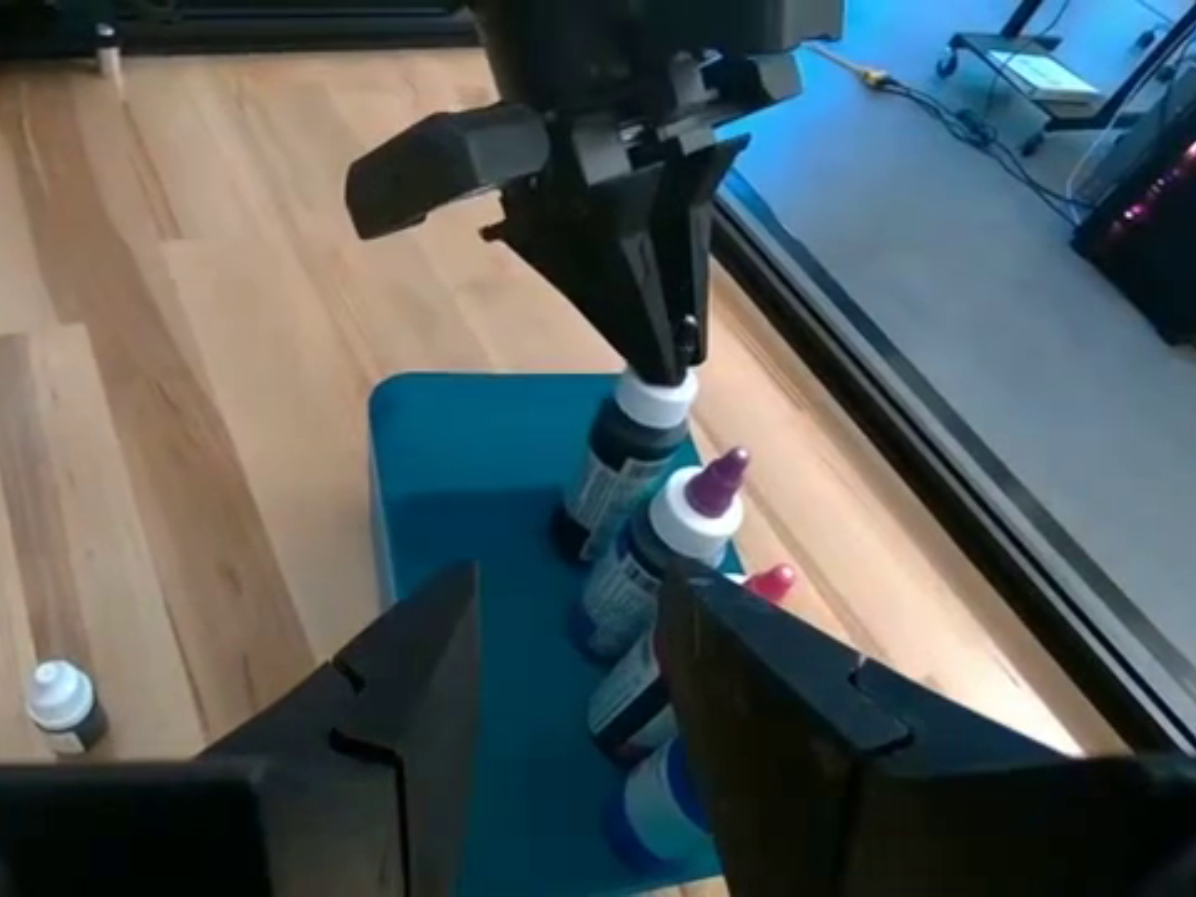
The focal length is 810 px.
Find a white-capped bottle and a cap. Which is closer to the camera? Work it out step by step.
White-capped bottle: at (66, 706), depth ≈ 23.9 cm
Cap: at (656, 407), depth ≈ 28.0 cm
Compare the depths: 23.9 < 28.0
Closer to the camera: white-capped bottle
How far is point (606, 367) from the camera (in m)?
0.431
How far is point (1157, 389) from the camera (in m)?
2.118
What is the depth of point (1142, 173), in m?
2.293
